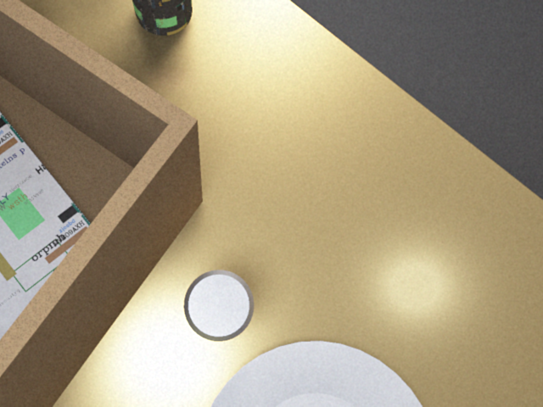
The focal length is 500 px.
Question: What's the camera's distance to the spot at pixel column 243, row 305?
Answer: 37.5 centimetres

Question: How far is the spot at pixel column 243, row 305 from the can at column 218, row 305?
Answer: 1.9 centimetres

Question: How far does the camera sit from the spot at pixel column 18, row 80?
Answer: 48.5 centimetres

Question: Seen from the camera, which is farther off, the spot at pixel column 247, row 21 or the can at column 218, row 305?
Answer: the spot at pixel column 247, row 21

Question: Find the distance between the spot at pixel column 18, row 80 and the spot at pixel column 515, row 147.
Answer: 121.2 centimetres

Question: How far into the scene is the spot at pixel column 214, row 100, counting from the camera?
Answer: 55.3 centimetres

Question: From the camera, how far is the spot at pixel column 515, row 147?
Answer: 132.8 centimetres

